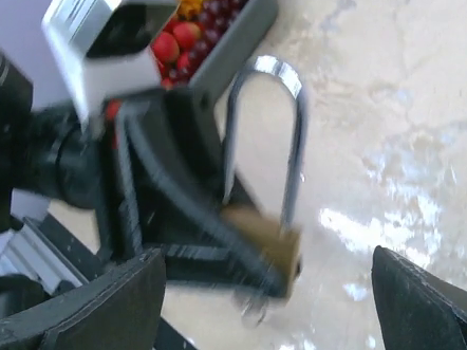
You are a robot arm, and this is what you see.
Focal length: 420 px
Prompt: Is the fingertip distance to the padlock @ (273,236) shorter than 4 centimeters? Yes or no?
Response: no

